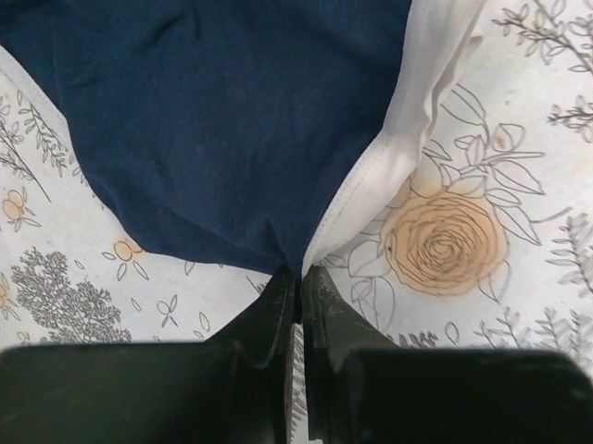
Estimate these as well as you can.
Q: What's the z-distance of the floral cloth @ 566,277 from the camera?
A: 128 mm
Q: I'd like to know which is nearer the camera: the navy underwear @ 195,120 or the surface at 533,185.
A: the surface at 533,185
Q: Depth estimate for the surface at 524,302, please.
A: 135 mm
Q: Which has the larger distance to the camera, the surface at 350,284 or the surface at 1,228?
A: the surface at 1,228
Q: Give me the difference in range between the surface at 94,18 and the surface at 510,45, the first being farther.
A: 31 mm
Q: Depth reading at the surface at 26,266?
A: 202 mm
